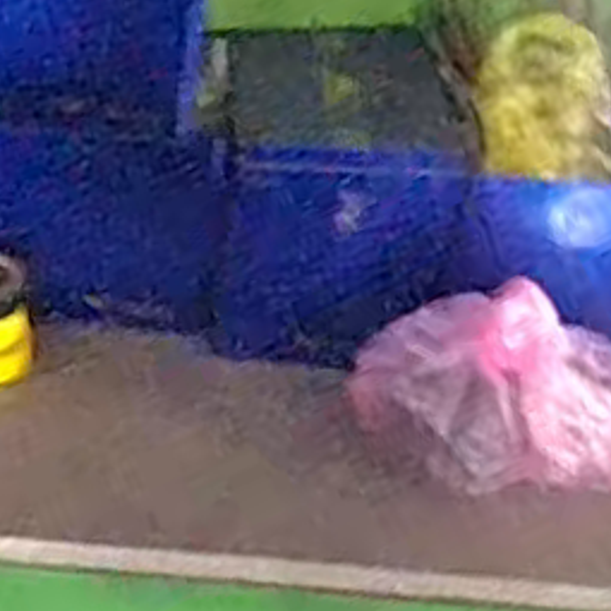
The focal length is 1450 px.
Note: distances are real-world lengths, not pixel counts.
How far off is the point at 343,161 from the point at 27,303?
0.20 metres

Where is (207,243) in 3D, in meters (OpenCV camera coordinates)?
(-0.056, -0.035, 0.817)

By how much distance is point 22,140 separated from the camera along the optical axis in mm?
774

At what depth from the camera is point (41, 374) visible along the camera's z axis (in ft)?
2.75

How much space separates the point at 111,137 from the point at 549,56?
266 millimetres

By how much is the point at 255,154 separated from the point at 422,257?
0.11m

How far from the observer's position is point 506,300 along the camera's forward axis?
751 mm

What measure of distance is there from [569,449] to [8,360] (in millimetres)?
315

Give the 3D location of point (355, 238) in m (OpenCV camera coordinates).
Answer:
(0.028, -0.038, 0.827)

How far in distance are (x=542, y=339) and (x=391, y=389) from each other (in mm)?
83

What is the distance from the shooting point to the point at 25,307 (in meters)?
0.82

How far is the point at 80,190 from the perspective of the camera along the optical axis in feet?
2.60

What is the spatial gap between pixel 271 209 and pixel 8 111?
15.9 centimetres

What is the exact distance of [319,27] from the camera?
0.90 m

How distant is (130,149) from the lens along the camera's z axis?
0.78 metres

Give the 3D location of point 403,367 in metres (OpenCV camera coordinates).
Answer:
(0.051, 0.032, 0.772)

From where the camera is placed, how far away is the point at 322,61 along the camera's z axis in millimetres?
904

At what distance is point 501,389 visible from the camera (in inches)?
29.98
